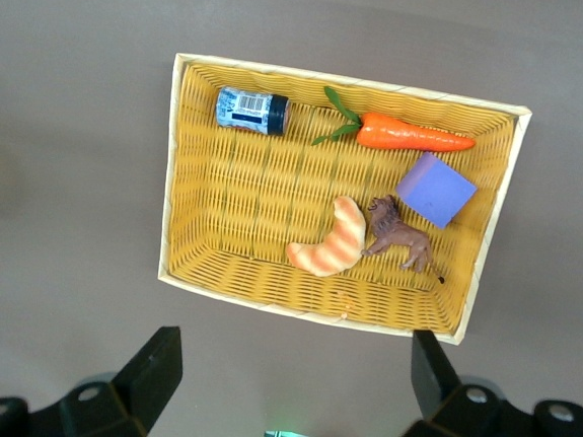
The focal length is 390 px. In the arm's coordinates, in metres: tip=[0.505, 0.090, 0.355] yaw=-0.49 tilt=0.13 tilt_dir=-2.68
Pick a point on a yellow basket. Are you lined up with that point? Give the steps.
Yellow basket: at (170, 185)
Spot straight below the gripper: (335, 181)
Error right in the image ~ -0.195 m
Error up in the image ~ 0.005 m
Image right, in the arm's axes = (cos(yaw), sin(yaw)) = (cos(-0.49), sin(-0.49)) = (0.882, -0.471)
Image up, in the arm's axes = (-sin(yaw), cos(yaw)) = (0.471, 0.882)
Move = error right * image right + error up * image up = -0.195 * (0.882, -0.471) + 0.005 * (0.471, 0.882) = (-0.170, 0.096) m
Goal = tip + move = (0.505, 0.090) + (-0.170, 0.096) = (0.335, 0.186) m
Length of the move = sqrt((-0.170)**2 + 0.096**2) = 0.195 m
Lined up (within 0.02 m)? 0.195 >= 0.02, so no
